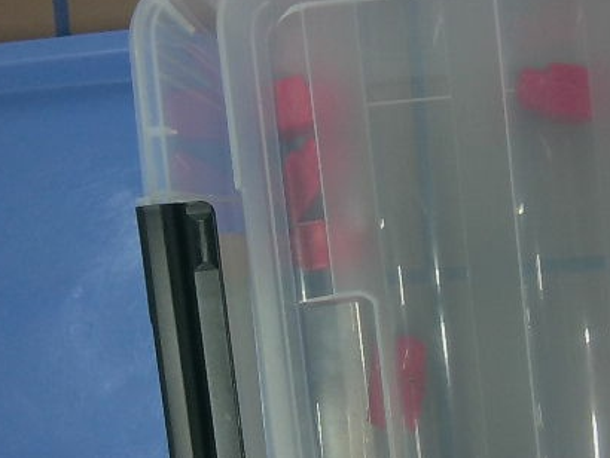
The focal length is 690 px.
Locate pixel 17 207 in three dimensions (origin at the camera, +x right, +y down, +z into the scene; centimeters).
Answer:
(-19.7, -1.4, 49.6)

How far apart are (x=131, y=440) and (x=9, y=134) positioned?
0.745ft

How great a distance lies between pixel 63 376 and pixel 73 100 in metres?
0.19

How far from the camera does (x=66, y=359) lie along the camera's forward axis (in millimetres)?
492

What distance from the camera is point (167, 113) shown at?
0.32 metres

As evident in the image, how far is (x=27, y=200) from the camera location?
49.5 cm

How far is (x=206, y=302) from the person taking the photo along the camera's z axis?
1.022 feet

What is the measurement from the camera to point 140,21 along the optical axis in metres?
0.32

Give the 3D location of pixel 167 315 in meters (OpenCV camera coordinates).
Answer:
(-0.060, 0.038, 0.308)

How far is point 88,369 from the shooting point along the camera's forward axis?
491mm

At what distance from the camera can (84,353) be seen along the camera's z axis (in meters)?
0.49

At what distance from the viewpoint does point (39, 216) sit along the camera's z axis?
494mm

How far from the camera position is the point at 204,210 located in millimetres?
314

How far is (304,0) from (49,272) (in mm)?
274

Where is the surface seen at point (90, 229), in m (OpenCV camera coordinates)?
(-0.147, 0.001, 0.490)
